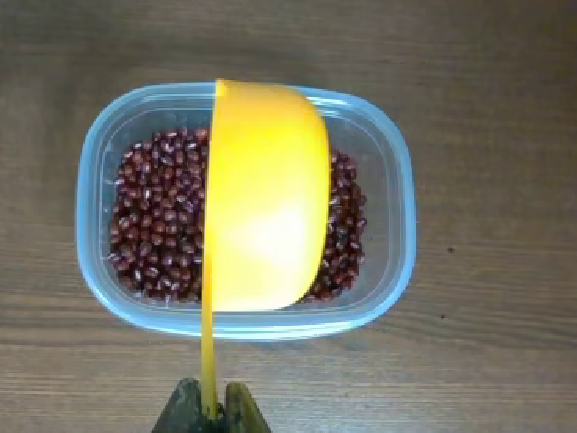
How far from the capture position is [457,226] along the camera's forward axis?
34.6cm

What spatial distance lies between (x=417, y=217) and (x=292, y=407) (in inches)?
5.62

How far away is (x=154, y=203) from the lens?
0.856ft

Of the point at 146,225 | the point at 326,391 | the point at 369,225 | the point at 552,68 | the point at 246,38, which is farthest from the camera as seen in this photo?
the point at 552,68

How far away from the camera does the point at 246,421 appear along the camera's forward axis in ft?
0.244

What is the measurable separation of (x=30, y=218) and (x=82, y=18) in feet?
0.433

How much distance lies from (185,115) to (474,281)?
0.697ft

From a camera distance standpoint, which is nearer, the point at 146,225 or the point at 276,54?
the point at 146,225

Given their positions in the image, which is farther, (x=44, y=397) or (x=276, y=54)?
(x=276, y=54)

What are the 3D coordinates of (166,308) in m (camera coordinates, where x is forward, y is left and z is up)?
(0.231, 0.057, -0.043)

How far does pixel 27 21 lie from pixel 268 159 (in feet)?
0.776

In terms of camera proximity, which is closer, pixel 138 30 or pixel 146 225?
pixel 146 225

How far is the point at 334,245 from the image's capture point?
11.01 inches

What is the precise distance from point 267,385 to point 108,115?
17.9 centimetres

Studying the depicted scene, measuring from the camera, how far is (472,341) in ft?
1.105

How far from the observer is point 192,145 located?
0.266 meters

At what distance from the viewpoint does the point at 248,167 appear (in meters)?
0.156

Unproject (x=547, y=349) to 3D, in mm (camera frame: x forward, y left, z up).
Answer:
(348, -164, -85)

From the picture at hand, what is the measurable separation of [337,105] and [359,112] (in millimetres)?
11

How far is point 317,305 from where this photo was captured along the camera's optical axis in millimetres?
273

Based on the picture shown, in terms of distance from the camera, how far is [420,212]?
342mm

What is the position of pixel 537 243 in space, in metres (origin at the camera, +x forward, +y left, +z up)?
(0.357, -0.161, -0.018)

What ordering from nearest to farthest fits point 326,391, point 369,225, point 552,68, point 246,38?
point 369,225
point 326,391
point 246,38
point 552,68
